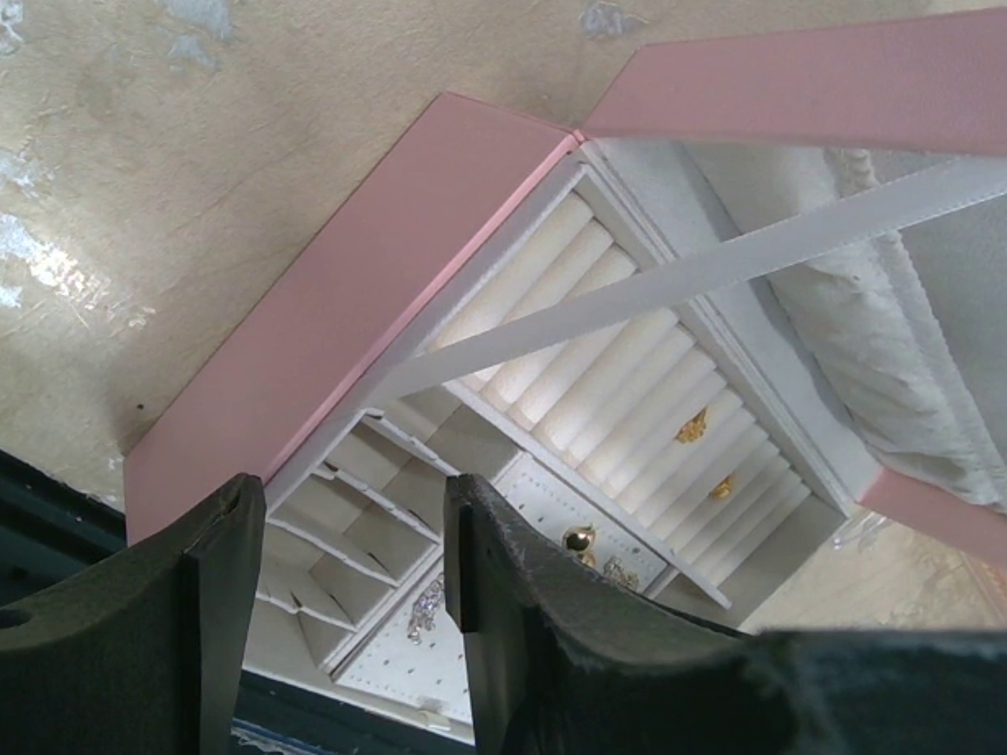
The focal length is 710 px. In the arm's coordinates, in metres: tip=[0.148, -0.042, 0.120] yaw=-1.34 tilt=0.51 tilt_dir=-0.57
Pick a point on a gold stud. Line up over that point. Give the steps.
Gold stud: pixel (695, 426)
Going straight down, the gripper lands at: (304, 386)
Error right in the picture ≈ 0.139 m
Error up in the picture ≈ -0.043 m
Picture right, in the arm's axes = (cos(yaw), sin(yaw)) = (cos(-1.34), sin(-1.34)) = (0.229, -0.973)
Picture up, in the arm's axes = (-sin(yaw), cos(yaw)) = (0.973, 0.229)
Move = error right × picture right + error up × picture up = 0.139 × (0.229, -0.973) + (-0.043) × (0.973, 0.229) = (-0.010, -0.145) m
New position = tip + move = (0.148, -0.042) + (-0.010, -0.145) = (0.138, -0.187) m
Length of the move = √((-0.010)² + (-0.145)²) = 0.145 m
Lined up before moving (within 0.02 m)? 0.145 ≥ 0.02, so no
